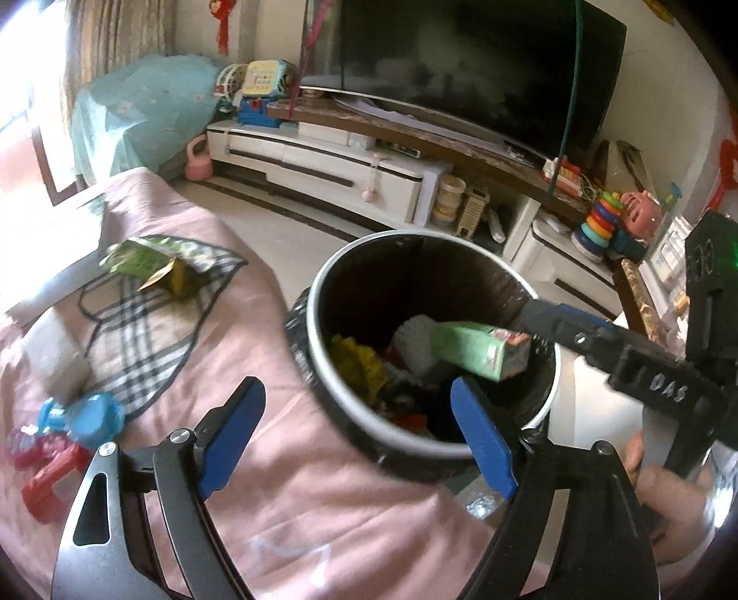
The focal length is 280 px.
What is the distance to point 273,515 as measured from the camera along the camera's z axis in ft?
0.400

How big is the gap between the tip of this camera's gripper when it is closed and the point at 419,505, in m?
0.089

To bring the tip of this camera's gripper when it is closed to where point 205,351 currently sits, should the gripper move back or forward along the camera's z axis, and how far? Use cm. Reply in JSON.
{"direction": "forward", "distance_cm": 5.0}

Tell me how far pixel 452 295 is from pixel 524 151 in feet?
3.146

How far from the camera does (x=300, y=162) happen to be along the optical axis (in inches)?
41.21

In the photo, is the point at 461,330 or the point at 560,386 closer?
the point at 461,330

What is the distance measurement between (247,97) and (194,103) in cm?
30.7

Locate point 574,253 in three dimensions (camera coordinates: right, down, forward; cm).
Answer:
(71.6, -16.4, 72.1)

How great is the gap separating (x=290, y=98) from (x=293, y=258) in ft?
2.486

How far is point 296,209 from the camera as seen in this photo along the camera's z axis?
1.187 meters

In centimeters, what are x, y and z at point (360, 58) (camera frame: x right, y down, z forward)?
(2.3, -98.3, 83.1)

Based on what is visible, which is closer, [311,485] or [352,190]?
[311,485]

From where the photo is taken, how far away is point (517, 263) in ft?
2.885

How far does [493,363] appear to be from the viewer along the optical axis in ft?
0.664

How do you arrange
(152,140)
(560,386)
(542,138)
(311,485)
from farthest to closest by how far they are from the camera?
(152,140) → (542,138) → (560,386) → (311,485)

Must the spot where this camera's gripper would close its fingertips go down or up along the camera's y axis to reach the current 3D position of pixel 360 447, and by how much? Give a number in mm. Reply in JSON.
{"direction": "down", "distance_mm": 46}

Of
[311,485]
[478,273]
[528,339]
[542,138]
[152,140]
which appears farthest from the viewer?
[152,140]

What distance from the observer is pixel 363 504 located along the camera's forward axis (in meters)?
0.131

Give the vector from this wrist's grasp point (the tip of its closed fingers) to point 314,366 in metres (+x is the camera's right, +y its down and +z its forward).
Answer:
(-0.025, 0.004, 0.043)

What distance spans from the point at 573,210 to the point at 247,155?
1.346m

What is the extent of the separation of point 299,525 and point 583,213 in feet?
3.320

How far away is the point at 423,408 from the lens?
0.251 meters

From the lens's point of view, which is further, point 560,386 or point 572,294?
point 572,294

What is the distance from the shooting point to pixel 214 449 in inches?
2.64

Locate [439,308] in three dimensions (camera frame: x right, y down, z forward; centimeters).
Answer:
(9.2, 0.5, 30.0)

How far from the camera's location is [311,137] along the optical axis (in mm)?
994

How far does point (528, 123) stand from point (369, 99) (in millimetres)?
638
